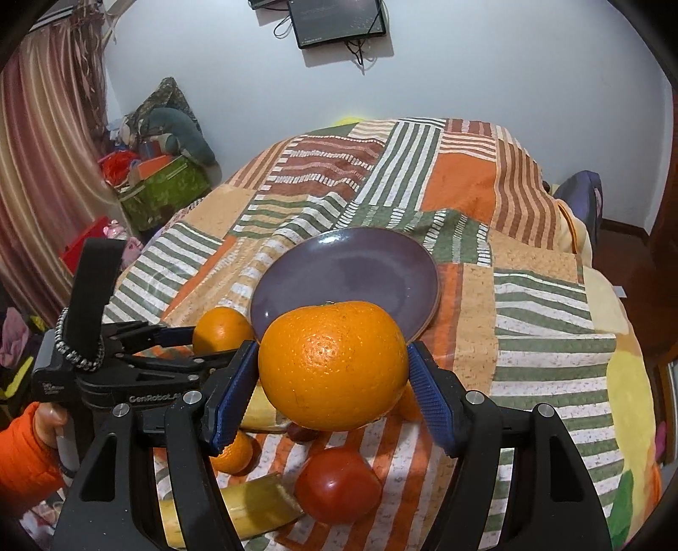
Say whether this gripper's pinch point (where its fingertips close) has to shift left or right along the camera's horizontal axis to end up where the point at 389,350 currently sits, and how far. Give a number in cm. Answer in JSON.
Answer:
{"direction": "right", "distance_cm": 2.1}

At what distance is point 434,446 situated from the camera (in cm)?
13.8

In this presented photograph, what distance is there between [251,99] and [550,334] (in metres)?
1.50

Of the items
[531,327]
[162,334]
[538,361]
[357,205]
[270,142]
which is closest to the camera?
[538,361]

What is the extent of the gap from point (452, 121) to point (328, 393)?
0.64 metres

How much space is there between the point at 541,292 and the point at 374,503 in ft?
0.78

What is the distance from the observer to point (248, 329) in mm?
223

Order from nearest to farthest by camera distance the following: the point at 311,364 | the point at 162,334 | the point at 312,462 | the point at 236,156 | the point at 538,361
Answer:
1. the point at 311,364
2. the point at 312,462
3. the point at 538,361
4. the point at 162,334
5. the point at 236,156

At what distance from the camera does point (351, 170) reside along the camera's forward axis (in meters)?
0.43

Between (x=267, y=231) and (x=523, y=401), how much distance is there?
388 mm

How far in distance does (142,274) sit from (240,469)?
34.6 centimetres

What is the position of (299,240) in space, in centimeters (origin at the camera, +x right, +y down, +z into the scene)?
(-4.1, -5.3, 33.9)

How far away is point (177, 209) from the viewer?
1285 millimetres

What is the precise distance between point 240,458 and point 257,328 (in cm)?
12.9

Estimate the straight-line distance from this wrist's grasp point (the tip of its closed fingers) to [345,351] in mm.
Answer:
42

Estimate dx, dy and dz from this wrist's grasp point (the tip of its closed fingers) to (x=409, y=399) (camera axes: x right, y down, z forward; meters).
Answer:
(0.050, 0.041, 0.025)

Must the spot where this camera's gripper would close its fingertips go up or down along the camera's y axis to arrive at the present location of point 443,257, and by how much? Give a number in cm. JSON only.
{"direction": "up", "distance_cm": 6.2}

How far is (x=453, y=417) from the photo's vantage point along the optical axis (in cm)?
6.3

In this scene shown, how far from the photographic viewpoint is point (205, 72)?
38.89 inches

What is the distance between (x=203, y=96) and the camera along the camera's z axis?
1.10 meters

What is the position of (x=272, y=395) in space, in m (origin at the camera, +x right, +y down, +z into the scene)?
(-0.023, 0.045, 0.094)

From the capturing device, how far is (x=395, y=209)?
0.36 meters

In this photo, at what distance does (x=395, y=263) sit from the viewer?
0.27 m

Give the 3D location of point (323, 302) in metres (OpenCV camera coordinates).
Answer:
(-0.008, 0.022, 0.268)

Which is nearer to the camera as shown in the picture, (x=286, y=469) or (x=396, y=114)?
(x=286, y=469)

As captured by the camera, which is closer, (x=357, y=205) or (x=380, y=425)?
(x=380, y=425)
